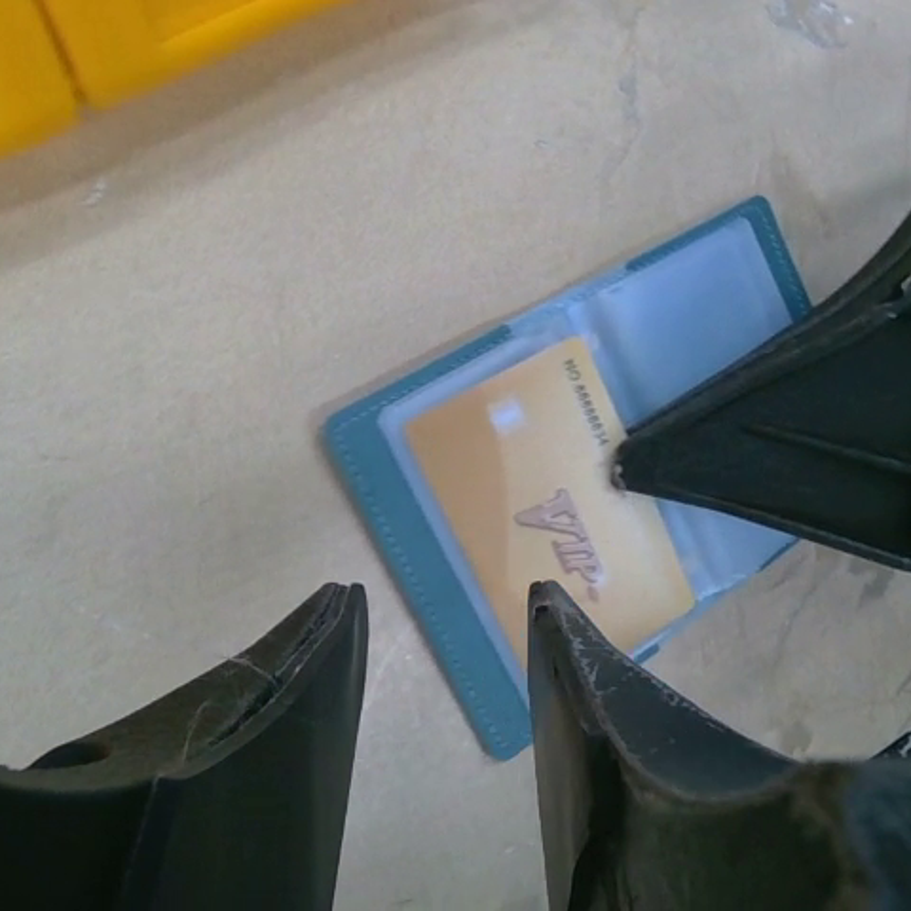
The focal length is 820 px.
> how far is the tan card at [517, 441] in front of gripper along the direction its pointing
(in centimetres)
approx. 7 cm
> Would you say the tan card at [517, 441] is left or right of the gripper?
right
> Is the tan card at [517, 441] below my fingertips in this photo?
no
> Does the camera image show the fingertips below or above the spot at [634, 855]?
above
